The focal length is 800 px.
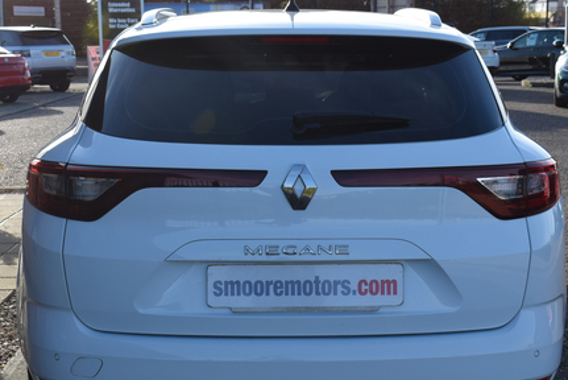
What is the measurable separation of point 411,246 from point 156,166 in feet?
2.66

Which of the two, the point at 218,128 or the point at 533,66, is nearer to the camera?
the point at 218,128

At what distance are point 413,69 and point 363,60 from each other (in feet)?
0.58

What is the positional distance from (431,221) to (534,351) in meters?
0.54

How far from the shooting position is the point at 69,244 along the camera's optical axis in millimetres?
2490

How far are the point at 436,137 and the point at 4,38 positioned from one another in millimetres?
22793

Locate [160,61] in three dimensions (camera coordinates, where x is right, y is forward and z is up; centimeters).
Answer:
(-42, 271, 43)

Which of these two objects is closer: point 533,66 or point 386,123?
point 386,123

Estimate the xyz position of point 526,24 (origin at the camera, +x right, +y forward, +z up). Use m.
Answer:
(14.17, 46.69, 9.66)

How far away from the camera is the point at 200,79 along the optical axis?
2.64 meters

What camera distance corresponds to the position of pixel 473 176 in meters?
2.45

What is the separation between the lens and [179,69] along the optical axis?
2680 millimetres

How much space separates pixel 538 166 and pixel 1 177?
8230 mm

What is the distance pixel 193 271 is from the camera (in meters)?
2.41

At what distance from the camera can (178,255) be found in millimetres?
2399

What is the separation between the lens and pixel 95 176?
2.48 meters

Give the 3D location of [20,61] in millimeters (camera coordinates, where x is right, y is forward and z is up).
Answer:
(-6563, 20011, 3197)

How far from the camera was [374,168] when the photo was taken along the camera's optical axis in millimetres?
2396

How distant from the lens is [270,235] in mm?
2381

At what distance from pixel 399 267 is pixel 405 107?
1.74ft

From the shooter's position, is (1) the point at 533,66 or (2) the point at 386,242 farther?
(1) the point at 533,66
